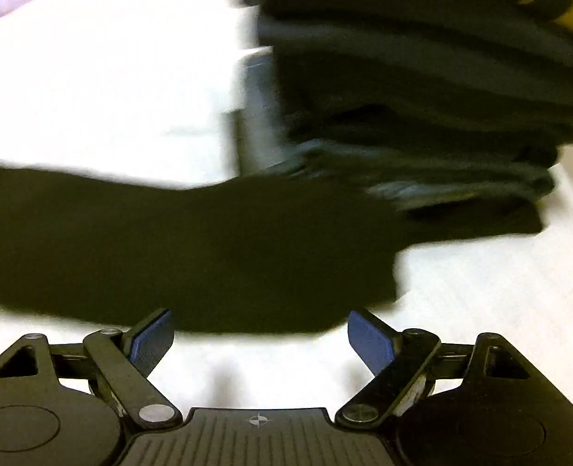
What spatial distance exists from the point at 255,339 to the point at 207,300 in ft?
0.155

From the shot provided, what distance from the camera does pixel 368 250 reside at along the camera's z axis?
304mm

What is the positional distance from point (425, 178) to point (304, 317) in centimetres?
16.9

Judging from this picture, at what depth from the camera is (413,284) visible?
29.4 centimetres

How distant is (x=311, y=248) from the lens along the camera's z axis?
0.965 feet

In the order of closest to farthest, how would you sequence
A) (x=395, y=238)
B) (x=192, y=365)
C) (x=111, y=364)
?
(x=111, y=364) < (x=192, y=365) < (x=395, y=238)

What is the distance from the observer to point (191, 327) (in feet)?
0.813

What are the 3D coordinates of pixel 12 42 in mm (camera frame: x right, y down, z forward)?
(-641, -457, 528)

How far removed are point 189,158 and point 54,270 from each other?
181mm

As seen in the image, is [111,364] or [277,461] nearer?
[277,461]

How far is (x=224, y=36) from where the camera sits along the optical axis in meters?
0.506

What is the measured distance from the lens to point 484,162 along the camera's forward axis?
0.297m

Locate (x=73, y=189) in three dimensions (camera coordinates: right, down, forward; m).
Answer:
(-0.219, -0.045, 0.305)

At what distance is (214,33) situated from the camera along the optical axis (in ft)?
1.684

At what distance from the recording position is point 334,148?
0.291 metres

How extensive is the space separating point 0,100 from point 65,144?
24.8 centimetres

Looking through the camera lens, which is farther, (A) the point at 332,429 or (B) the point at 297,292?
(B) the point at 297,292

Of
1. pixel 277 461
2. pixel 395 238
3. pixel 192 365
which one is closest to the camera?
pixel 277 461

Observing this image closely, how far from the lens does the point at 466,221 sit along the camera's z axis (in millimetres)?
341

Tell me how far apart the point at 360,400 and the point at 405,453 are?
0.017m

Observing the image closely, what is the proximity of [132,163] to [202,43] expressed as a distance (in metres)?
0.281

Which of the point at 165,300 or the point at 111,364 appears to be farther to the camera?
the point at 165,300

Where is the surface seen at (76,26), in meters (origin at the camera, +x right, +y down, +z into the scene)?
(-0.448, -0.452, 0.547)
